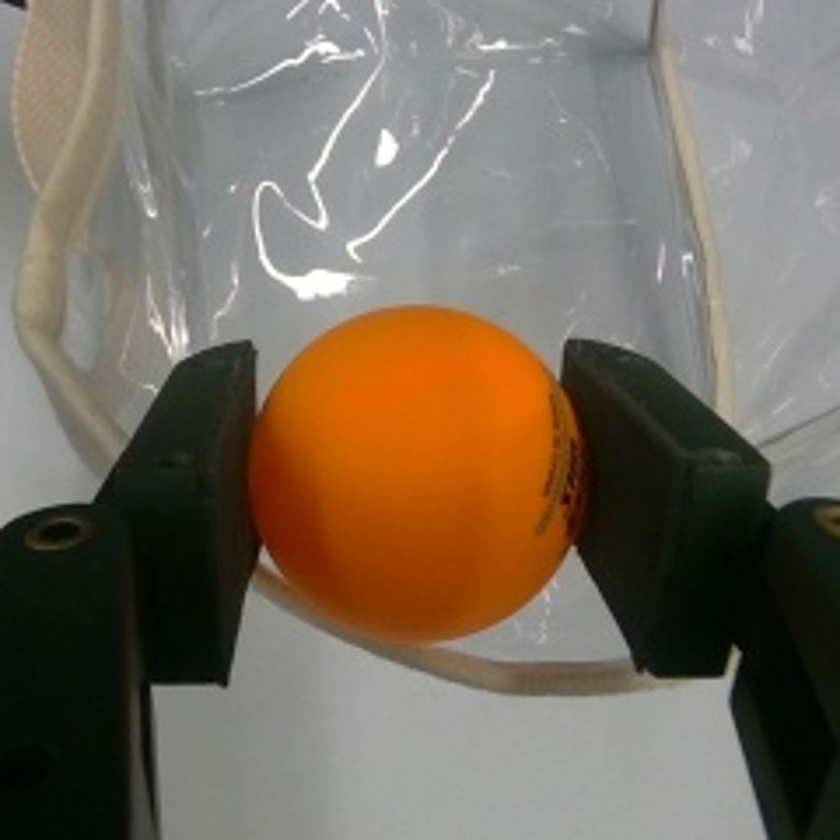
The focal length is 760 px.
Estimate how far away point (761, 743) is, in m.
0.071
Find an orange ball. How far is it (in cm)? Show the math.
Position in the image: (414, 449)
Endpoints: (300, 589), (533, 357)
Apparent size = sqrt((533 - 300)^2 + (589 - 357)^2) = 329 px
Actual size: about 4.1 cm
Depth = focal length * actual size / apparent size = 760 * 4.1 / 329 = 9.5 cm
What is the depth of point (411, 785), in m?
0.294
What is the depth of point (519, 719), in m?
0.298
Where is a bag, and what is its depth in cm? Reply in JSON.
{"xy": [740, 187], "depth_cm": 33.6}
